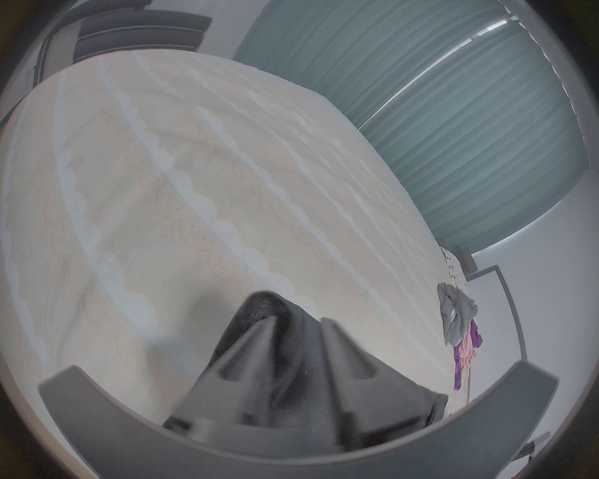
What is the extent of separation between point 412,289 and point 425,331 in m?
0.102

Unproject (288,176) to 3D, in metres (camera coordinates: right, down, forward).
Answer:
(-0.012, -0.078, 0.191)

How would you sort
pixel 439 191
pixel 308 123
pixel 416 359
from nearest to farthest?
pixel 416 359 → pixel 308 123 → pixel 439 191

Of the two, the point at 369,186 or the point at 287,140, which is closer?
the point at 287,140

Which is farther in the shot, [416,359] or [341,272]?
[416,359]

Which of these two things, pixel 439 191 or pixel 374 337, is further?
pixel 439 191

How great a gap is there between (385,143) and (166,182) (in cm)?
154.9

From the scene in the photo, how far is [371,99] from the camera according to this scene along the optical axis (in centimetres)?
98.6

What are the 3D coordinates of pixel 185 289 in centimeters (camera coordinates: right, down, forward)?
(-6.9, 3.0, 8.4)

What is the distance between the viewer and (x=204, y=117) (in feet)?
0.476

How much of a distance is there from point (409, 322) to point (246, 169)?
33.6 cm

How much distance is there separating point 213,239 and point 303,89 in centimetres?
93.5

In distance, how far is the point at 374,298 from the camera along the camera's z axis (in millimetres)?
192

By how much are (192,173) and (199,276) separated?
3.42 inches

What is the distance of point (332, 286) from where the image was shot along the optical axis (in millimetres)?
157

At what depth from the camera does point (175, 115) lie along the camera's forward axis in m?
0.120

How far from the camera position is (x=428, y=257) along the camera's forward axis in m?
0.539

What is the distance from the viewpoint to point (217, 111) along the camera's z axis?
0.162m

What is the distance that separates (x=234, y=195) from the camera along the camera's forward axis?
0.134 m

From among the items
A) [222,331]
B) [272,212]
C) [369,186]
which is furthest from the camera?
[369,186]

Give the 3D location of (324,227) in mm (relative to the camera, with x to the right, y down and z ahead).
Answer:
(31, -15, 190)

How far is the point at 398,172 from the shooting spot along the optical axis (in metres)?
1.232

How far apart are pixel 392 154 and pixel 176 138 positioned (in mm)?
1536
